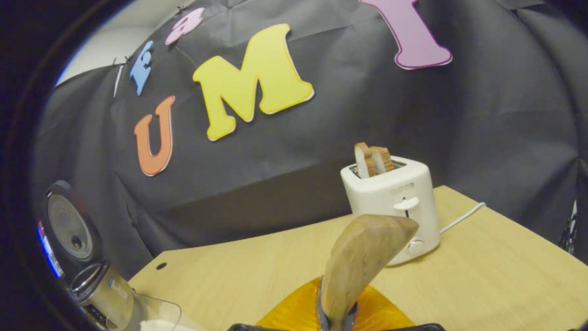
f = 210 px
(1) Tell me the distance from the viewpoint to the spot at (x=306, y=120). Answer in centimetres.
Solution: The camera is 51.1 cm from the spot at (x=306, y=120).
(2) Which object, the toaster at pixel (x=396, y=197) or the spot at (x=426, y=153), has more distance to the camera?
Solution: The spot at (x=426, y=153) is the more distant one.
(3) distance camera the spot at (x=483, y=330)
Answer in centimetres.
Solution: 7.9 cm or so.
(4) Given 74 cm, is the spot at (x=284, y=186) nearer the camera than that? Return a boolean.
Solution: true
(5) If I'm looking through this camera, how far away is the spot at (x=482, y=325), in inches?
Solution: It's 3.4 in away.
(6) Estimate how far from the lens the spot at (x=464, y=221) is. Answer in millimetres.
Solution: Approximately 303 mm.
